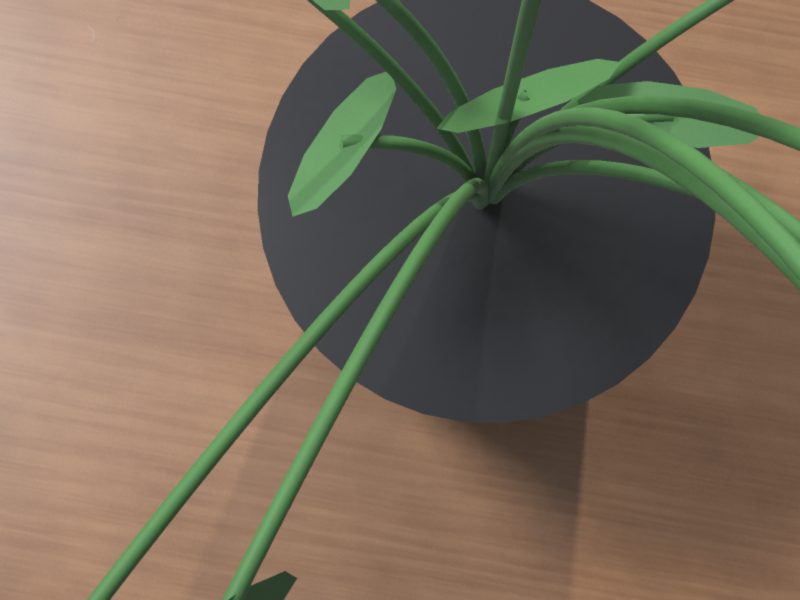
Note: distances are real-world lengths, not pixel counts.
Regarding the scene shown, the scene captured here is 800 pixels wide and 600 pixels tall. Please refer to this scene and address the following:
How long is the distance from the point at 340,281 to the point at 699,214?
11.9 cm

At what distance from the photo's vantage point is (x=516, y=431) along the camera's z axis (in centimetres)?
67.0

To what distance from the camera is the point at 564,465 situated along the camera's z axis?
2.190 ft

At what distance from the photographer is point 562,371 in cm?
53.8

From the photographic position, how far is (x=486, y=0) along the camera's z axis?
1.833ft

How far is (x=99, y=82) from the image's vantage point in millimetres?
694

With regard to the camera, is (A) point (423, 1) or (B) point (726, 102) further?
(A) point (423, 1)

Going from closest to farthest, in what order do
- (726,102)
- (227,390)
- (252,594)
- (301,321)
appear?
1. (252,594)
2. (726,102)
3. (301,321)
4. (227,390)

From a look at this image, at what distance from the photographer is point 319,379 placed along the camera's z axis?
673mm

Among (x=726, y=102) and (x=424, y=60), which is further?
(x=424, y=60)

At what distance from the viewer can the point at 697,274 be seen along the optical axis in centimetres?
54.3

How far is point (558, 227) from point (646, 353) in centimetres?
5.0

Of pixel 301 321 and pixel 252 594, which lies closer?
pixel 252 594

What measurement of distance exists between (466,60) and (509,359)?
0.330 feet

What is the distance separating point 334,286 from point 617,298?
92 mm

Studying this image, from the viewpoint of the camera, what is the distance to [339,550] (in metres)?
0.662

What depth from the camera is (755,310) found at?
678mm

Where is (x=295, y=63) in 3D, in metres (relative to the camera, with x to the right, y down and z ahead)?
(-0.043, -0.098, 0.695)

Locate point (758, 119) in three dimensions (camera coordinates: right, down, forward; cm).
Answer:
(6.7, -3.4, 31.4)

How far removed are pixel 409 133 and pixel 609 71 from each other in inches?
4.48

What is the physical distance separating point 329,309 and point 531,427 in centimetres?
28.7

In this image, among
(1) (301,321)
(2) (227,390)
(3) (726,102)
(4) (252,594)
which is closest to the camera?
(4) (252,594)

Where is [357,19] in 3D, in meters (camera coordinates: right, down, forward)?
(-0.014, -0.093, 0.558)
